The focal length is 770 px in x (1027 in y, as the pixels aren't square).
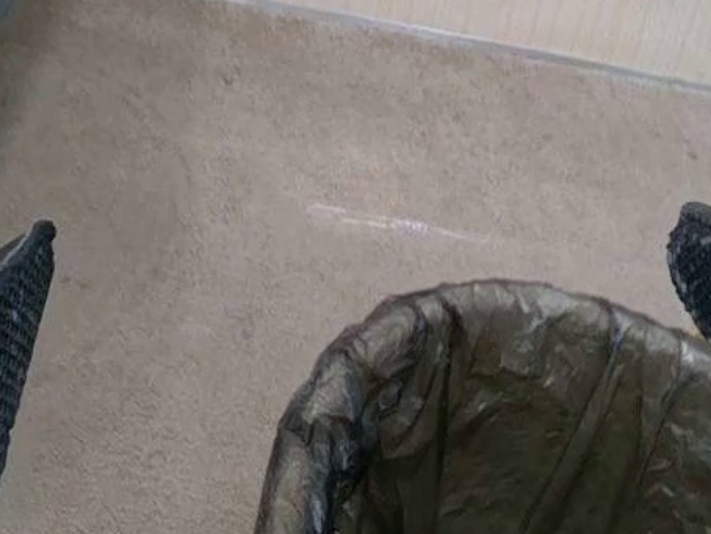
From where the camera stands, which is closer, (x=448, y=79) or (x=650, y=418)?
(x=650, y=418)

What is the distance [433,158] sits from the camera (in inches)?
36.43

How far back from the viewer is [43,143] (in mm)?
778

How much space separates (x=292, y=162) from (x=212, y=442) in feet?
1.07

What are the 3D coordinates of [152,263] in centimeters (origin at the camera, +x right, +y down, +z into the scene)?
(-18.9, -0.2, 70.6)

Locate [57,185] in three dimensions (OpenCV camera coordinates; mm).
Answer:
(-295, -59, 740)

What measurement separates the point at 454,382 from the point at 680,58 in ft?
3.37

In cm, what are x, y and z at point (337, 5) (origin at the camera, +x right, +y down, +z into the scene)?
(-2.9, -29.6, 114.7)

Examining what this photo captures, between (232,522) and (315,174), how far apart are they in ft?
1.18

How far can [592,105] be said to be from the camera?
111.8 centimetres

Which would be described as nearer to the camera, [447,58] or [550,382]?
[550,382]

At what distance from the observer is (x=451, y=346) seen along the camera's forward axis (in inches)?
13.55

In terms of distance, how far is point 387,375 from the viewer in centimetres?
31.8

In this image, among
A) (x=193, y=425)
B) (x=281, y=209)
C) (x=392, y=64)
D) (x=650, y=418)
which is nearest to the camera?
(x=650, y=418)

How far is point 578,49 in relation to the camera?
1206 mm

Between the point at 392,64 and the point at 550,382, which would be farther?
the point at 392,64

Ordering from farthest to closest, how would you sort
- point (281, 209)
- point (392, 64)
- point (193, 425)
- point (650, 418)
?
1. point (392, 64)
2. point (281, 209)
3. point (193, 425)
4. point (650, 418)

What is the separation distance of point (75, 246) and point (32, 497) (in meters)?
0.21

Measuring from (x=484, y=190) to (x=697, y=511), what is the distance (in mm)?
562

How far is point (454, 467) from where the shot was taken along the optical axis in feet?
1.22

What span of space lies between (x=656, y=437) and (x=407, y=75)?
749 mm

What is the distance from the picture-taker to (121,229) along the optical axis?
0.72 m

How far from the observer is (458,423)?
0.36 meters
